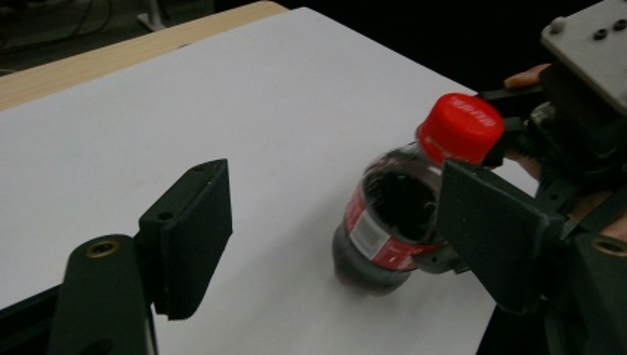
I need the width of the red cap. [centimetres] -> approximately 2.9 cm
